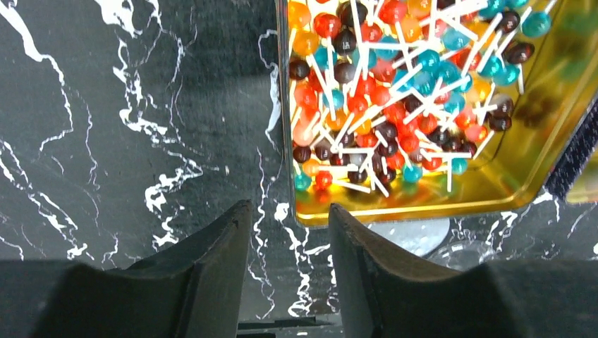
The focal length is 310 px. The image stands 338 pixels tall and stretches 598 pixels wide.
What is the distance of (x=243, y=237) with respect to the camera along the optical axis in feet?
0.43

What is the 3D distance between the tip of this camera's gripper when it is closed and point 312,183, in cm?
8.6

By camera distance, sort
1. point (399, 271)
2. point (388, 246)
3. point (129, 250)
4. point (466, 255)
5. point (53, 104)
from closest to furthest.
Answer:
point (399, 271) < point (388, 246) < point (53, 104) < point (129, 250) < point (466, 255)

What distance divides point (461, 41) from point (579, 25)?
60 millimetres

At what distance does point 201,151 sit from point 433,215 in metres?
0.18

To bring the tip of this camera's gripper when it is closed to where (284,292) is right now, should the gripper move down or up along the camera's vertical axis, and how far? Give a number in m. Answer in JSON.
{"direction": "down", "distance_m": 0.120}

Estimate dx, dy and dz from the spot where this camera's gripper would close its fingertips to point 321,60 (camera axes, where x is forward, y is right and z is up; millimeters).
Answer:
(28, 19, 83)

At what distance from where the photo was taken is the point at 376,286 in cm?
6.7

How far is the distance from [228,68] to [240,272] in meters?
0.13

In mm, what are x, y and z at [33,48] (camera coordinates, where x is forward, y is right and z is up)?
(176, -152, 72)

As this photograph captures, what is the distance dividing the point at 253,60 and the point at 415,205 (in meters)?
0.15

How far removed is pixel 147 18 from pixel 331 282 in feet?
0.98

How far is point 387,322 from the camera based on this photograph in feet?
0.20

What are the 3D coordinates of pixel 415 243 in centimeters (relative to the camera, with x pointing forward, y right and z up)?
(29.6, 11.8, -7.0)

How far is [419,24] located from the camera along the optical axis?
0.17 meters

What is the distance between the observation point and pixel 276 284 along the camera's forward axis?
0.34 m

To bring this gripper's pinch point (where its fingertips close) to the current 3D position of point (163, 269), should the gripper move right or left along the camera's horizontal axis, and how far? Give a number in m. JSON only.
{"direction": "left", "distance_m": 0.027}

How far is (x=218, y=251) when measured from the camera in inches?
3.50

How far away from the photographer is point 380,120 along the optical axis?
0.685 ft

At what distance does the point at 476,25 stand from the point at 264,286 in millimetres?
302

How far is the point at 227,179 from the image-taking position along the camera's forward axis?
0.24 m

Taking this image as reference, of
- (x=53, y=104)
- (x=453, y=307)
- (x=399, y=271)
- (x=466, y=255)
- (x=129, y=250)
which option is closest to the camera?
(x=453, y=307)

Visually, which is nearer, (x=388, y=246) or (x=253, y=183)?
(x=388, y=246)

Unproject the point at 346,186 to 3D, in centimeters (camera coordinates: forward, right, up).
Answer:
(23.4, 4.1, -1.2)

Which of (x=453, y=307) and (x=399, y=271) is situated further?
(x=399, y=271)

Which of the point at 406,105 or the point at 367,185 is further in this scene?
the point at 367,185

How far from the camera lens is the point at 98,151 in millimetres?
220
